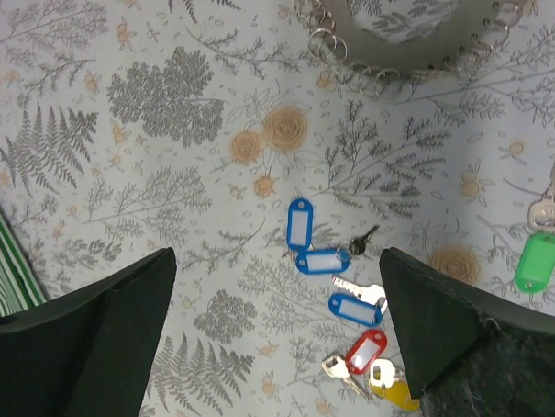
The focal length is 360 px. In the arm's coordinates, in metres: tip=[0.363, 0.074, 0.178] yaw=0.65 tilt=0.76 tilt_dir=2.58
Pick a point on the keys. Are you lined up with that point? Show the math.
Keys: at (365, 293)
Going straight down, the gripper lands at: (342, 199)
Error right in the image ≈ 0.023 m
Error up in the image ≈ -0.083 m
Image right, in the arm's axes = (cos(yaw), sin(yaw)) = (cos(0.65), sin(0.65)) = (0.796, 0.605)
Image up, in the arm's axes = (-sin(yaw), cos(yaw)) = (-0.605, 0.796)
Move = error right × image right + error up × image up = 0.023 × (0.796, 0.605) + (-0.083) × (-0.605, 0.796) = (0.069, -0.052) m
Goal = tip + move = (0.363, 0.074) + (0.069, -0.052) = (0.432, 0.022) m
Length of the move = √(0.069² + (-0.052)²) = 0.086 m
Lined up (within 0.02 m)? 0.086 ≥ 0.02, so no
